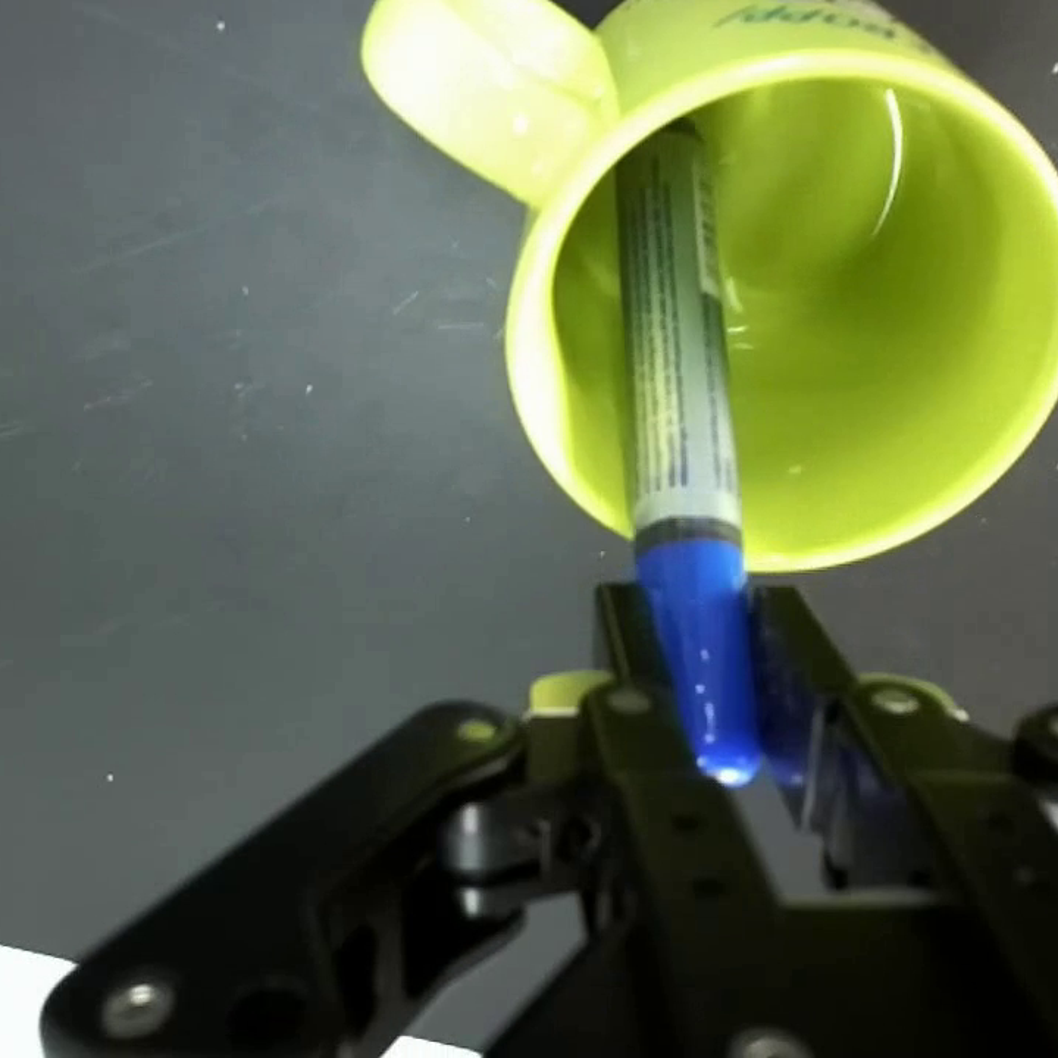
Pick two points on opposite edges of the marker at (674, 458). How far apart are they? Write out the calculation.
Real size: about 1.7 cm
Edge pixels: (634, 462), (735, 453)
Apparent size = sqrt((735 - 634)^2 + (462 - 453)^2) = 101 px
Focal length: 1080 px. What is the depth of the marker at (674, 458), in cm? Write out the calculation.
Depth = focal length * real size / apparent size = 1080 * 1.7 / 101 = 18.2 cm
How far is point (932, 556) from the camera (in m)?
0.304
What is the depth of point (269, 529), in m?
0.314
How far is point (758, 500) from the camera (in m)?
0.198
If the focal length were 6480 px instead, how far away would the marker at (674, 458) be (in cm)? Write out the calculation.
Depth = focal length * real size / apparent size = 6480 * 1.7 / 101 = 109.1 cm
